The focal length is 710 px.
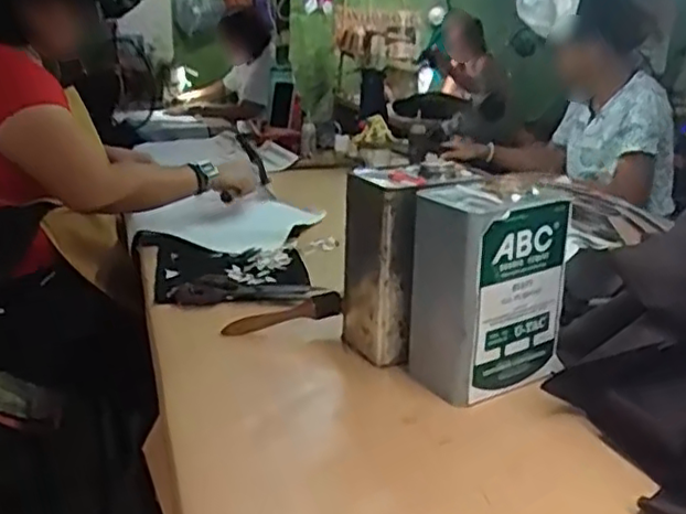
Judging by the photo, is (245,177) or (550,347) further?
(245,177)

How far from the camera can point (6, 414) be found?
4.149 feet

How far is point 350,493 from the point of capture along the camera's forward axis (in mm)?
655

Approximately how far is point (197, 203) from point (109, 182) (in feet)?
0.724

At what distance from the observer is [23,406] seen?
128.5 cm

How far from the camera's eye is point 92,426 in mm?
1332

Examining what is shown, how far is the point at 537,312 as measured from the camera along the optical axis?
82.5 cm

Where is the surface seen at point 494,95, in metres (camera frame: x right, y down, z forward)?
(0.432, -0.461, 2.036)

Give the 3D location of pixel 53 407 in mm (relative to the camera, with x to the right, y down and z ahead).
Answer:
(-531, 276, 1310)

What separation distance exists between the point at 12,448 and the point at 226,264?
1.670ft

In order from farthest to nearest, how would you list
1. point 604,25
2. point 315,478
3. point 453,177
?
point 604,25
point 453,177
point 315,478

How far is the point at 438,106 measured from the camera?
2.626 meters

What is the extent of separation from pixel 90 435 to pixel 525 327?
2.895 ft

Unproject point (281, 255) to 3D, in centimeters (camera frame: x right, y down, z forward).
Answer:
(-10.6, -0.3, 123.2)

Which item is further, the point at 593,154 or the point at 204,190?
the point at 593,154

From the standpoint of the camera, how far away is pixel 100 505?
1322mm

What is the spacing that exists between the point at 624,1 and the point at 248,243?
0.927 metres

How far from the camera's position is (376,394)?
83.4 centimetres

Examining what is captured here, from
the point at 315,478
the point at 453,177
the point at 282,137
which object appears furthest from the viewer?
the point at 282,137

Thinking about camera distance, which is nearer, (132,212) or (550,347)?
(550,347)

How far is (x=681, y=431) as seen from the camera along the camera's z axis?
0.679 meters

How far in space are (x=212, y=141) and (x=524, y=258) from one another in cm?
145.2

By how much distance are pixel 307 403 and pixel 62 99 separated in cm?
66.3
